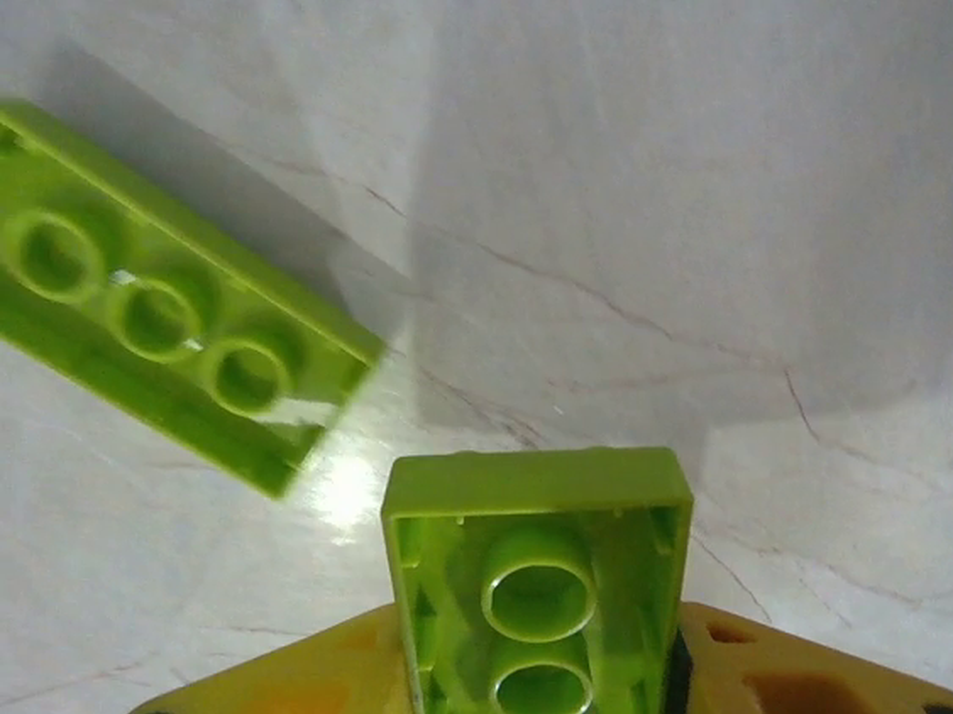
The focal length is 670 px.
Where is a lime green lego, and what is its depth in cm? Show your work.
Position in the image: (126, 291)
Opposite edges: (84, 385), (198, 216)
Size in pixels = sqrt((198 - 84)^2 + (385 - 216)^2) = 204 px
Real size ≈ 3.2 cm
Depth = focal length * real size / size in pixels = 670 * 3.2 / 204 = 10.5 cm
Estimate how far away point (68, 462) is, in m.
0.124
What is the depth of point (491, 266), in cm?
11.1
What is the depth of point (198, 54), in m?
0.099
